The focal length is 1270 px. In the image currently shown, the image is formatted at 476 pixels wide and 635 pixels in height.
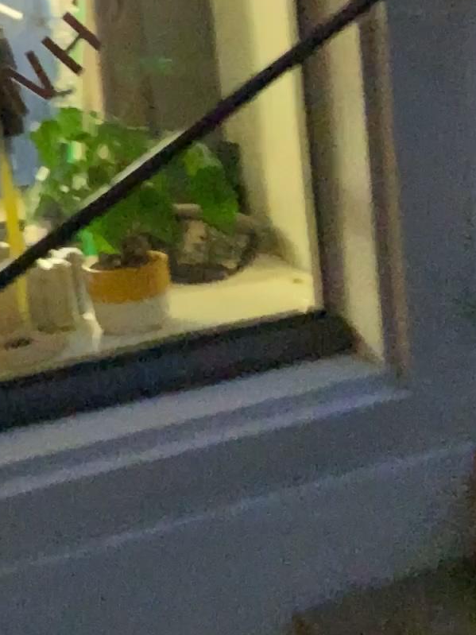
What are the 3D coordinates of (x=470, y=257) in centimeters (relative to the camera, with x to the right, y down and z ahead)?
(34, -9, 185)

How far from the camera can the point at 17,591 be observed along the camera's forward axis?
5.55ft

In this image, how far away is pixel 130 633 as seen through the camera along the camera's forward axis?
1.77 meters

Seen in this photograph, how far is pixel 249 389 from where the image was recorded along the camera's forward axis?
1.85 m

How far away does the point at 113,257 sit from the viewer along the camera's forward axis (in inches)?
81.0

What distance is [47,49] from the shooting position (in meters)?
1.75

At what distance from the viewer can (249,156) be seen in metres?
2.32

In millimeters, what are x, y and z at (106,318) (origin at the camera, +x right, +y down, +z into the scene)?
(-212, 0, 2044)

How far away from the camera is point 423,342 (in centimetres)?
187

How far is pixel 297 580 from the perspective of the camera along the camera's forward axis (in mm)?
1854

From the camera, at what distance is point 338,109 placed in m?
2.11
